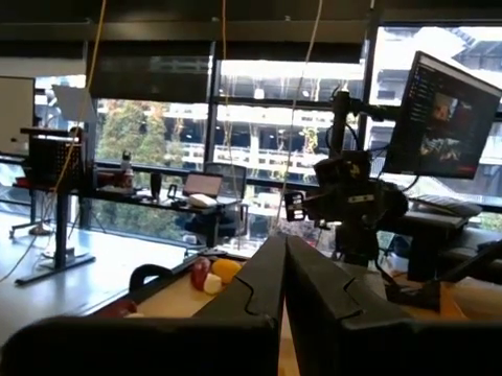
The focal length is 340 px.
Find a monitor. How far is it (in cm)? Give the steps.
Pixel: (450, 106)
Edge pixels: (426, 175), (460, 69)
Size in the image = sqrt((460 - 426)^2 + (175 - 69)^2) = 111 px
Physical size: about 34.7 cm
Depth = focal length * physical size / size in the image = 340 * 34.7 / 111 = 106.3 cm
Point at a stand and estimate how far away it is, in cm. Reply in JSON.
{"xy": [66, 262], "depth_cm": 296.6}
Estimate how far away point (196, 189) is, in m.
2.61
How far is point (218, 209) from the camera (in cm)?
235.1
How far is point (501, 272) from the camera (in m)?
0.81
